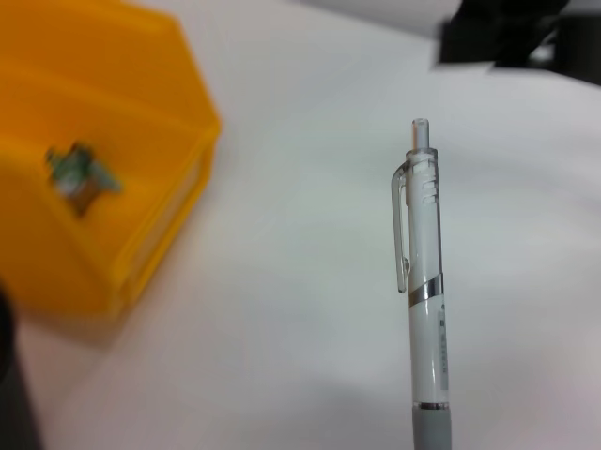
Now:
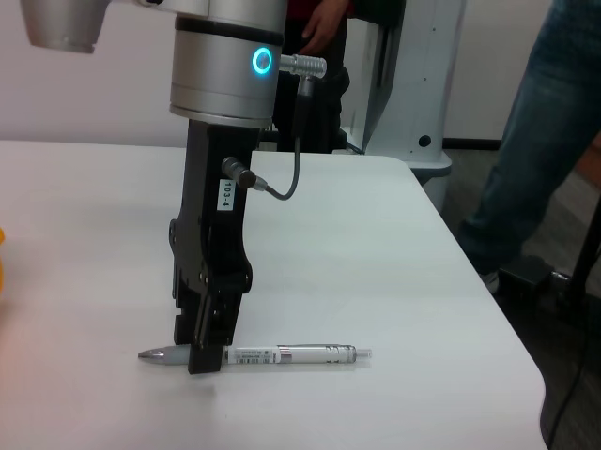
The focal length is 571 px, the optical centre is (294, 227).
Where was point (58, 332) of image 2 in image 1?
[249, 234]
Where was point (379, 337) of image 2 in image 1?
[567, 328]
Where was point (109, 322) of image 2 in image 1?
[295, 236]
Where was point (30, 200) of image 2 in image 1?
[221, 65]
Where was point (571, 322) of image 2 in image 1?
out of view
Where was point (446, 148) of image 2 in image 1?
out of view
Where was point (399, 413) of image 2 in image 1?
[577, 424]
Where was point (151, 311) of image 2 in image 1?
[335, 234]
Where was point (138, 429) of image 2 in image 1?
[320, 366]
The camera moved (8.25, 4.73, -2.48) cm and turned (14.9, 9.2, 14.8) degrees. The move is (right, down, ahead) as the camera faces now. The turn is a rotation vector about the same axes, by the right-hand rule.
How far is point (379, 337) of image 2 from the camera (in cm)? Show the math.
In image 1: (567, 328)
Lens distortion: small
Without the rotation = (567, 328) rotated by (-14.9, -9.2, -14.8) degrees = (511, 414)
Shift in x = 511 - 379 = 132 px
Pixels from centre = 511 - 294 = 217 px
Depth = (focal length * move right - pixels from centre * move ahead) / shift = (571 * 8.25 - 217 * (-2.48)) / 132 = (4710.75 - (-538.16)) / 132 = 5248.91 / 132 = 39.8 cm
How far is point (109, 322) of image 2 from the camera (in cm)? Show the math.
In image 1: (295, 236)
Lens distortion: small
Without the rotation = (295, 236) rotated by (-14.9, -9.2, -14.8) degrees = (224, 400)
Shift in x = 224 - 109 = 115 px
Pixels from centre = 224 - 294 = -70 px
Depth = (focal length * move right - pixels from centre * move ahead) / shift = (571 * 8.25 - (-70) * (-2.48)) / 115 = (4710.75 - 173.6) / 115 = 4537.15 / 115 = 39.5 cm
